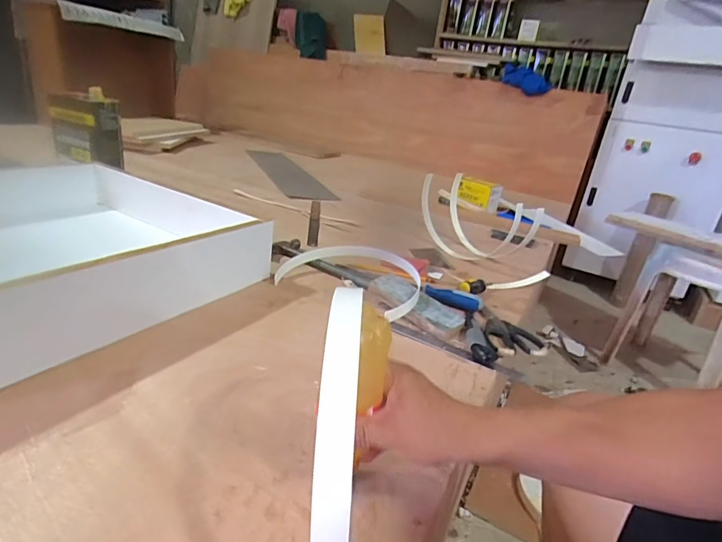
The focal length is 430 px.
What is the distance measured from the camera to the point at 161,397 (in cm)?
49.9

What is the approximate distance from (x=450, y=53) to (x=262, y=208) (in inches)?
58.51

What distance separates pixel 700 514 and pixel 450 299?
0.506m

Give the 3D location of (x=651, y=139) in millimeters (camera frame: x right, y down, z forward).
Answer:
(1129, -511, 1687)

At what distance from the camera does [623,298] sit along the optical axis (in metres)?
1.791

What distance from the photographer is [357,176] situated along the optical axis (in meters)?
2.036

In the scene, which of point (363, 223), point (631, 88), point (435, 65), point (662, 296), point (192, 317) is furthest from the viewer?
point (435, 65)

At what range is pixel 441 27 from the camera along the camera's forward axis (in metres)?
2.203

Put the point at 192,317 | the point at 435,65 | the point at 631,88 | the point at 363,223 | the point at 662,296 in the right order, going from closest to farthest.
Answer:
the point at 192,317, the point at 363,223, the point at 662,296, the point at 631,88, the point at 435,65

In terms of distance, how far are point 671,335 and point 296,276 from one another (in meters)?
1.729

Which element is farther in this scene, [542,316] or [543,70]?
[543,70]

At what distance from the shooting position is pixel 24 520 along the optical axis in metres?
0.354

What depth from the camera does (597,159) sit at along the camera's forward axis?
177.2 cm

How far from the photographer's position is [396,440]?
365 mm

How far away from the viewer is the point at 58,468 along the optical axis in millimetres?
401

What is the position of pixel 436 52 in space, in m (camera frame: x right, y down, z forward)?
(0.376, -1.091, 2.172)

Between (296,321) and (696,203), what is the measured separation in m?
1.780

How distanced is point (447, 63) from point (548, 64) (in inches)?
20.16

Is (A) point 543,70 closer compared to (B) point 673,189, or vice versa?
(B) point 673,189

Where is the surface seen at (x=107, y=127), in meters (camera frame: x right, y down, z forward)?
(-0.616, -0.347, 1.053)

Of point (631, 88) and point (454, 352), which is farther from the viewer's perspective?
point (631, 88)

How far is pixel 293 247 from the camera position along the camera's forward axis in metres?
0.960

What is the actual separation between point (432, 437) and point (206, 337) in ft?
1.274
